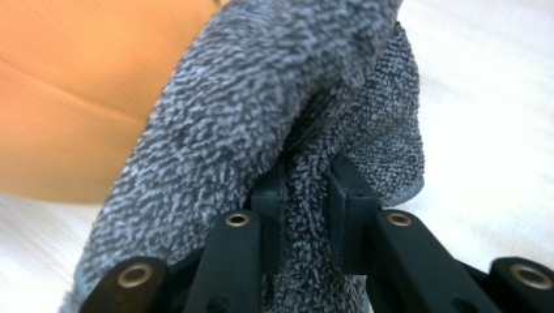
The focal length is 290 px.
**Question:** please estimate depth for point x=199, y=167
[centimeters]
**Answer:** The camera is 7.3 centimeters from point x=199, y=167.

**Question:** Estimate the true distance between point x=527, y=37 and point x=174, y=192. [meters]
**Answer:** Straight line: 0.214 meters.

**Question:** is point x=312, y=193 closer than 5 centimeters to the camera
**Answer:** No

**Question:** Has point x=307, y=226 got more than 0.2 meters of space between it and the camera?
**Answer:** No

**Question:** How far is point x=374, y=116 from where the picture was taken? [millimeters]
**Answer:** 92 millimeters.

